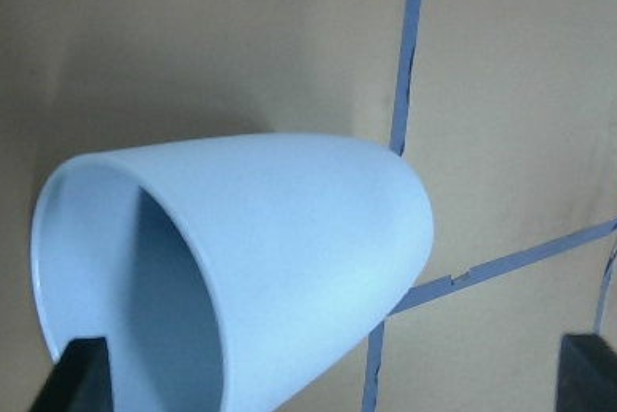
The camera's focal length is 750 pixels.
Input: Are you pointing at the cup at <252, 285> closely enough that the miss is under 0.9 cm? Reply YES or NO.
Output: NO
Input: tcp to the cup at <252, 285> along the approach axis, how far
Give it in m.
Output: Around 0.008 m forward.
